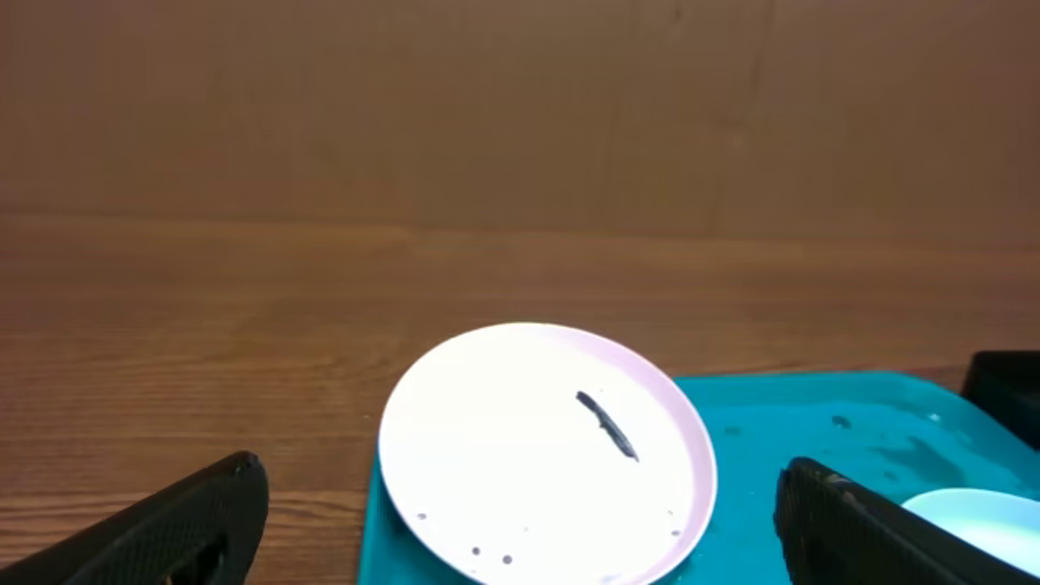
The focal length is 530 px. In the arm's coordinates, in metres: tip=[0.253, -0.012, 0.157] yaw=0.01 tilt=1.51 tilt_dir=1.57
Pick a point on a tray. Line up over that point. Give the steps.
Tray: pixel (886, 428)
Where the gripper would land: below the picture
Gap right in the picture: about 0.268 m
Gap up in the picture: about 0.200 m
Picture right, in the arm's axes = (cos(yaw), sin(yaw)) = (cos(0.01), sin(0.01)) = (1.000, 0.010)
Picture up, in the arm's axes = (-sin(yaw), cos(yaw)) = (-0.010, 1.000)
Move = gap right * picture right + gap up * picture up = 0.268 * (1.000, 0.010) + 0.200 * (-0.010, 1.000) = (0.266, 0.203) m
New position = tip + move = (0.253, -0.012) + (0.266, 0.203) = (0.519, 0.191) m
Distance to move = sqrt(0.266^2 + 0.203^2) = 0.335 m
Lined up already (within 0.02 m)? 0.335 >= 0.02, so no
